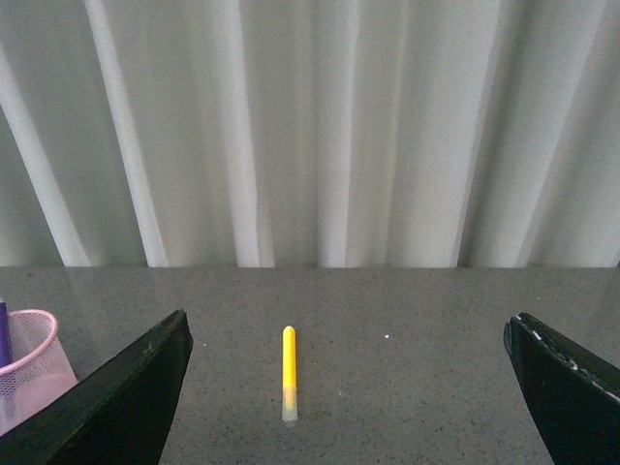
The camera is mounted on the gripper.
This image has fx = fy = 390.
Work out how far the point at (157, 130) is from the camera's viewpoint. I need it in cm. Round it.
Somewhere near 55 centimetres.
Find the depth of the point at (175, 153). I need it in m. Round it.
The point at (175, 153) sits about 0.59 metres away.
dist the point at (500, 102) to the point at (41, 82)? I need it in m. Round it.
Somewhere around 0.65 metres.
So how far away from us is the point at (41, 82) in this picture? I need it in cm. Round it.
Depth: 52 centimetres.
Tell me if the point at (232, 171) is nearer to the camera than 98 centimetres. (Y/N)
Y
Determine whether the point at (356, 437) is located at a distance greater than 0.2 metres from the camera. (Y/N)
Y
